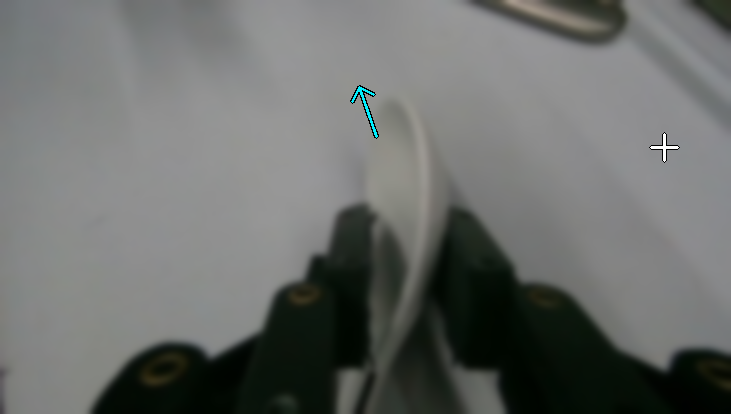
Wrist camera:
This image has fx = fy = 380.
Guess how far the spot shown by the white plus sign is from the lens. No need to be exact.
12 cm
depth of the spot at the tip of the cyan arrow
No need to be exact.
14 cm
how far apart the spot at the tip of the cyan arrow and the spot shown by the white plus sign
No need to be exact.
11 cm
